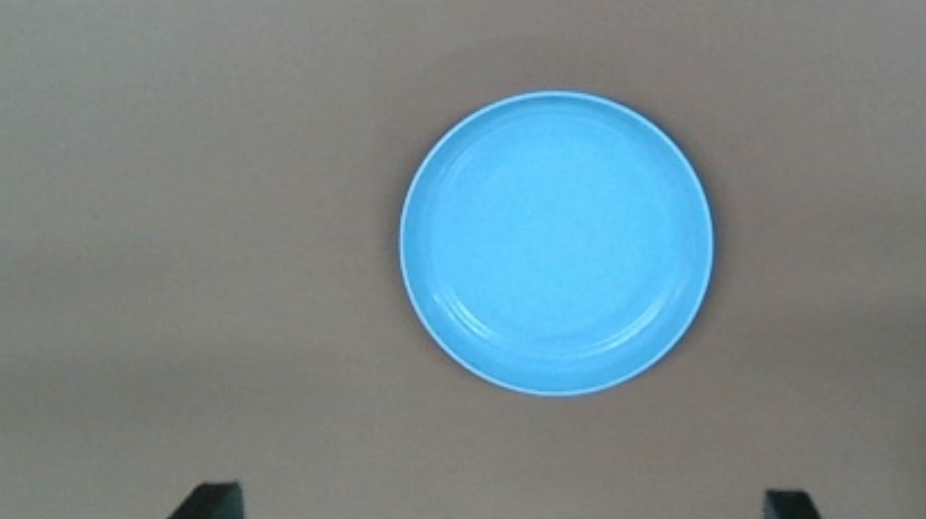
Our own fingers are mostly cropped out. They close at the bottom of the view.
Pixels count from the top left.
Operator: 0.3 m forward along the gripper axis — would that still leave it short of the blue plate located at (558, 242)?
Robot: Yes.
